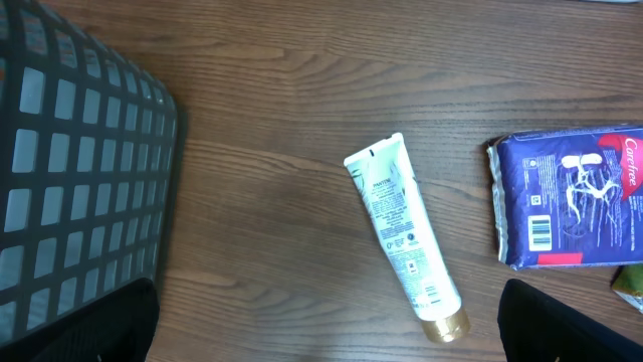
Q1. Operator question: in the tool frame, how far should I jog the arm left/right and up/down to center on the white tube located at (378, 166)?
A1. Right 5.9 centimeters; down 6.6 centimeters

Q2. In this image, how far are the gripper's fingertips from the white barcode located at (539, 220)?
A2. Roughly 28.5 centimeters

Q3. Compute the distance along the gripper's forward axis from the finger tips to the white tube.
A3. Roughly 25.0 centimeters

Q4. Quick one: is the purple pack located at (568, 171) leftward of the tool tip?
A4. No

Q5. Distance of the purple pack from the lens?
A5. Roughly 29.1 centimeters

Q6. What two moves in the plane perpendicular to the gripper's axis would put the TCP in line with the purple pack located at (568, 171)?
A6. Right 22.1 centimeters; down 4.7 centimeters

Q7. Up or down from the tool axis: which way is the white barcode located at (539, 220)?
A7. Down

